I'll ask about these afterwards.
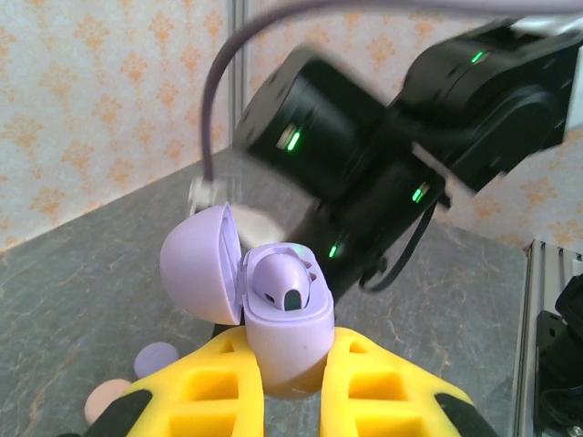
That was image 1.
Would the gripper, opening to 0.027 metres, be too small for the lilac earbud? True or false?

false

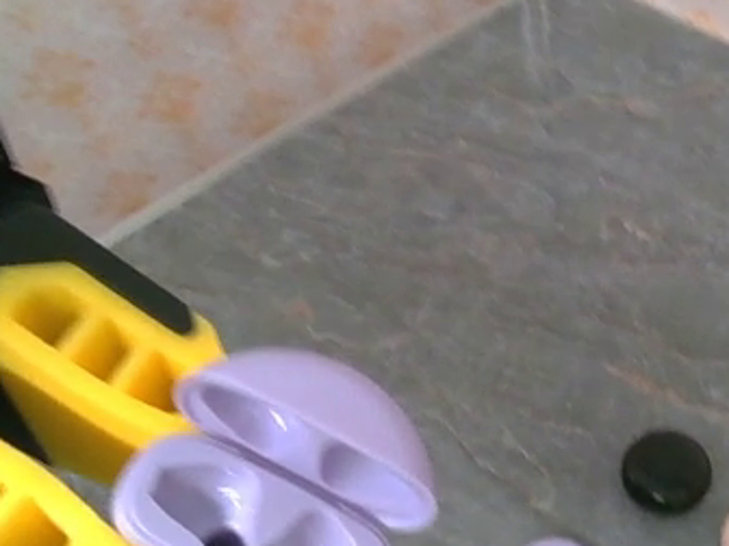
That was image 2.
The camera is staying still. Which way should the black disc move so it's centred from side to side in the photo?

left

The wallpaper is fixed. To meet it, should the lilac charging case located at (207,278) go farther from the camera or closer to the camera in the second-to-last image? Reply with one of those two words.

farther

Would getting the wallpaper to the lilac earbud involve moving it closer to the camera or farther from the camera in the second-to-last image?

closer

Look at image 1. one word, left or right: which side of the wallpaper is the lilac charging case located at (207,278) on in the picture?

right

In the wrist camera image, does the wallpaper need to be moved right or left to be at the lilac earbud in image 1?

right

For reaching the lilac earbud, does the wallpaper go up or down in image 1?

down

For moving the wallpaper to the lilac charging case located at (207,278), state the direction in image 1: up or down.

down

